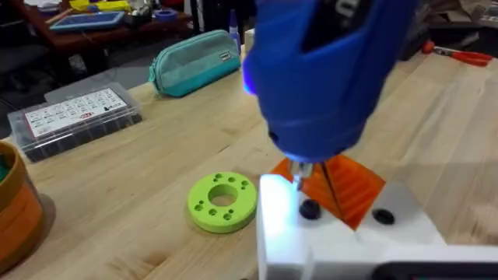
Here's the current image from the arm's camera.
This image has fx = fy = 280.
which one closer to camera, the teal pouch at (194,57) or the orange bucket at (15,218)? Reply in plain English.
Between the teal pouch at (194,57) and the orange bucket at (15,218), the lens is nearest to the orange bucket.
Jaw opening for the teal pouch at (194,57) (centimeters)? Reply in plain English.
For the teal pouch at (194,57), the width is 10.6 centimeters.
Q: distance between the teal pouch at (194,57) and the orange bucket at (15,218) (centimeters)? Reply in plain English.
The straight-line distance between the teal pouch at (194,57) and the orange bucket at (15,218) is 44.3 centimeters.
